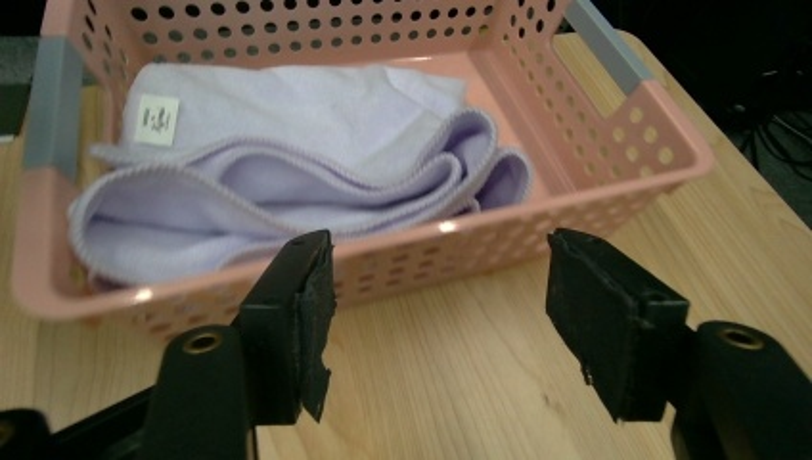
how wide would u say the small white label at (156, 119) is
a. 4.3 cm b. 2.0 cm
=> b
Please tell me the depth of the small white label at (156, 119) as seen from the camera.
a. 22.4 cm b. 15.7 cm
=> a
